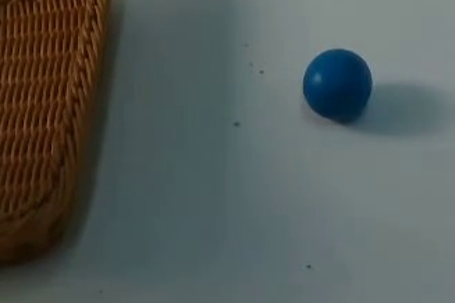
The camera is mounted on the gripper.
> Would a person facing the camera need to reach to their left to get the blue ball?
yes
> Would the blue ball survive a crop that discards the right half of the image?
no
